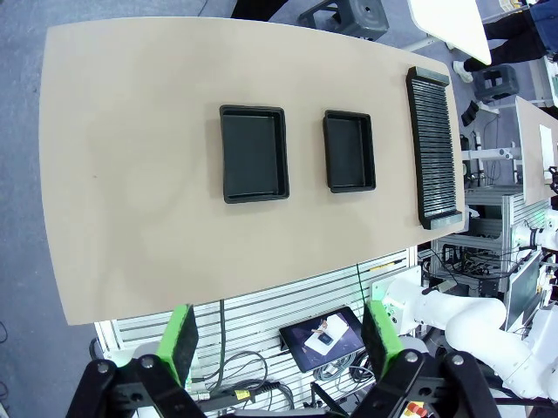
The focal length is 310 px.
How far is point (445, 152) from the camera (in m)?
0.890
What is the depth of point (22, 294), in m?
1.074
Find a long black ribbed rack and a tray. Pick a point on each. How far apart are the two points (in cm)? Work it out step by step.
Long black ribbed rack: at (438, 212), depth ~ 88.3 cm
Tray: at (253, 131), depth ~ 63.4 cm
Difference in the image plane ~ 57.0 cm
Depth difference = 88.3 - 63.4 = 24.9 cm
Straight-line distance = sqrt(difference in the image plane**2 + depth difference**2) = sqrt(57.0**2 + 24.9**2) = 62.2 cm
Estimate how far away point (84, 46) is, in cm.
46.3
